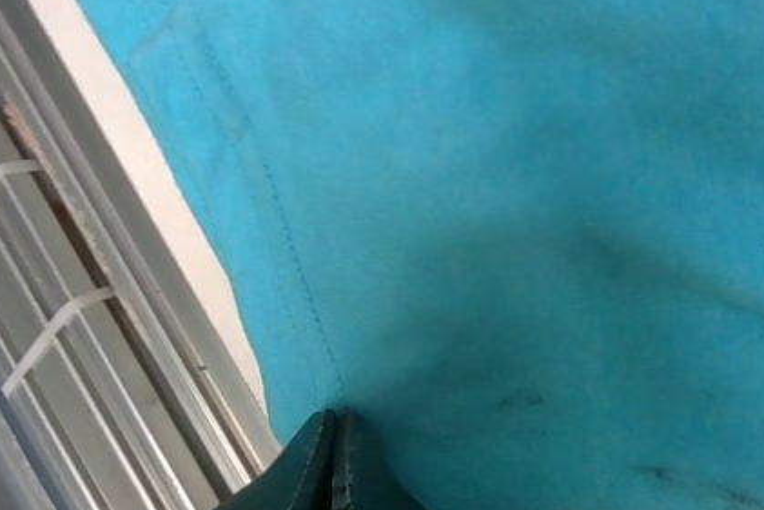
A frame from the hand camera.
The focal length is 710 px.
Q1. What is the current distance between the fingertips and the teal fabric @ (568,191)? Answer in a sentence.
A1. Measured at the fingertips, my distance to the teal fabric is 0.067 metres.

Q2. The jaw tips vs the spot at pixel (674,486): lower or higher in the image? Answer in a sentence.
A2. The jaw tips are higher in the image.

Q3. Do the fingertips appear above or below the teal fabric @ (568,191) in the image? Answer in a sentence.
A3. In the image, the fingertips are below the teal fabric @ (568,191).

